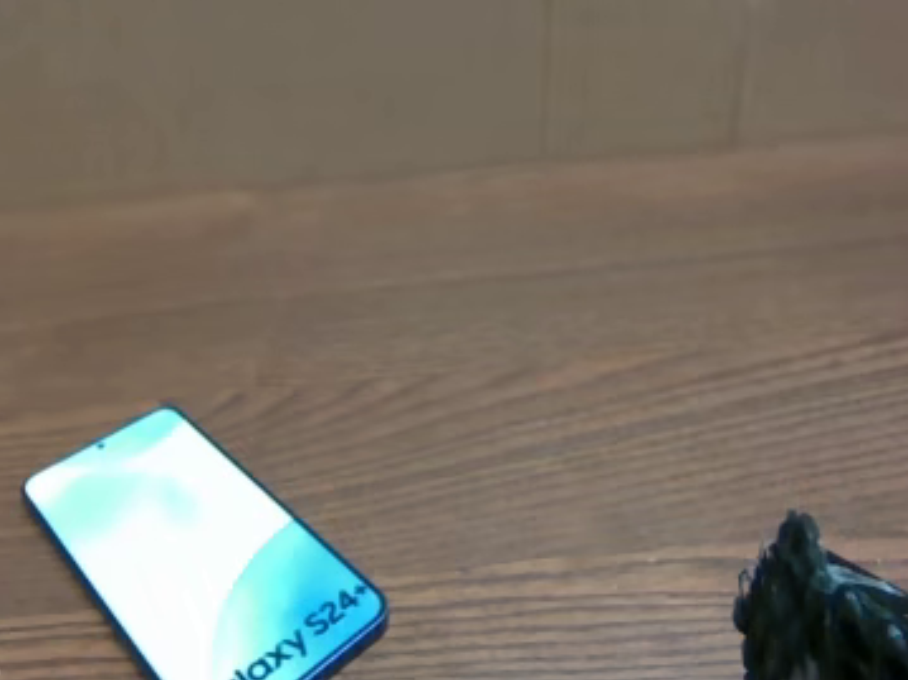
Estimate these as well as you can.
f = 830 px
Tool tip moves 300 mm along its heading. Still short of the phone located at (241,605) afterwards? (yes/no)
No.
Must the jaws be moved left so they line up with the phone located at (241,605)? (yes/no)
Yes.
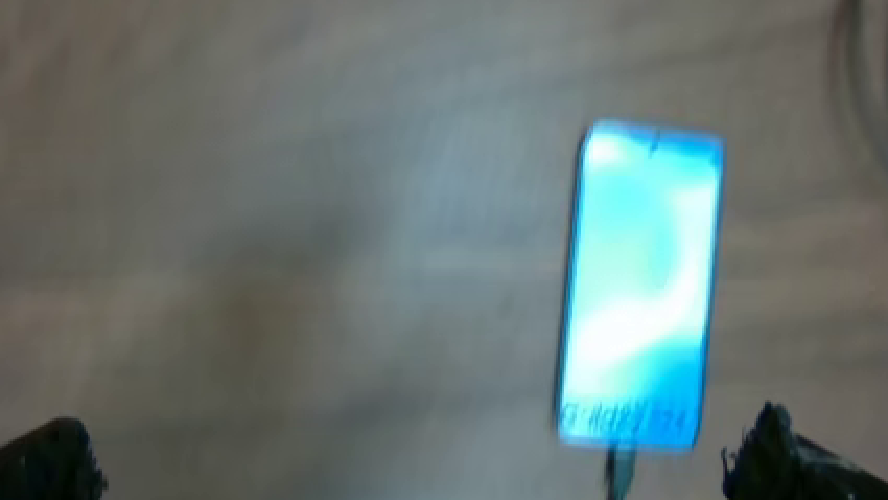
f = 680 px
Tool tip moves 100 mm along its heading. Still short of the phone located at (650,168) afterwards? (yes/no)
Yes.
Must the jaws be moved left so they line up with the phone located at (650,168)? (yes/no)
No.
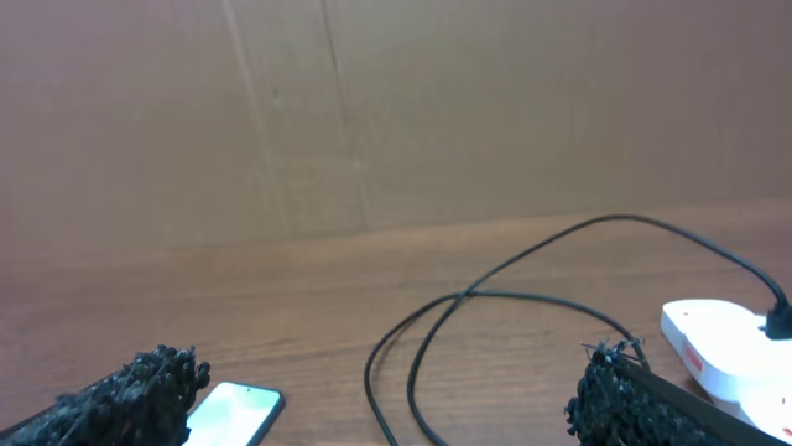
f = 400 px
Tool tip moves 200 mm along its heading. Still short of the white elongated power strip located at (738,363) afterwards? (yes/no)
No.
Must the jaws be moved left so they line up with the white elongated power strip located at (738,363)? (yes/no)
No.
